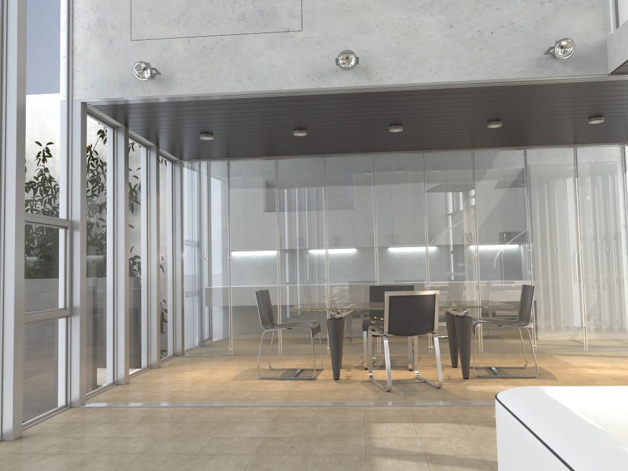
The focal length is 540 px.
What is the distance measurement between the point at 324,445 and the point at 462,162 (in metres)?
4.84

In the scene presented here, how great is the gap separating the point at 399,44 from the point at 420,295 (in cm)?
225

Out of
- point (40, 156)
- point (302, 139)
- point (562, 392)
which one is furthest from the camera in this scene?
point (302, 139)

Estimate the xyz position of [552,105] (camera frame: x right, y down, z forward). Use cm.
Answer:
(235, -128, 536)

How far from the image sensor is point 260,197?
7.49m

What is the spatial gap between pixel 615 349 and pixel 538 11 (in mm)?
4577

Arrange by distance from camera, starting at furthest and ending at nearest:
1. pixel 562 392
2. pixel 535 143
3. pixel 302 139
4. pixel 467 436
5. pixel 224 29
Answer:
1. pixel 535 143
2. pixel 302 139
3. pixel 224 29
4. pixel 467 436
5. pixel 562 392

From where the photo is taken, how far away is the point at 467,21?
182 inches

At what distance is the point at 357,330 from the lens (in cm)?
727

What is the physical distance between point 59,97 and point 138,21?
0.97m

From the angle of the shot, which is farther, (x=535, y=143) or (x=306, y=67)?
(x=535, y=143)

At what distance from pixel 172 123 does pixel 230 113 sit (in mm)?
729

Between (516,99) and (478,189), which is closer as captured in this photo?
(516,99)

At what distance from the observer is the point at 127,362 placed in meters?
5.69

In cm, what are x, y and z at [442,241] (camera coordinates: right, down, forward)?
(171, 8, 723)

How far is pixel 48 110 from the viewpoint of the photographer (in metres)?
4.54

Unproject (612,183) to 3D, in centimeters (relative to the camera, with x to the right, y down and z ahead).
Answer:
(391, -69, 711)

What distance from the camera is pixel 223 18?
4.79m

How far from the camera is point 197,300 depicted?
24.5ft

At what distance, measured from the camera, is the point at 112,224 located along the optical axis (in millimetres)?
5677

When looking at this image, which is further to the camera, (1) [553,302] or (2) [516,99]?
(1) [553,302]

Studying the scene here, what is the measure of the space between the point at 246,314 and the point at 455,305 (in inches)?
118

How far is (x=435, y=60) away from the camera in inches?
182
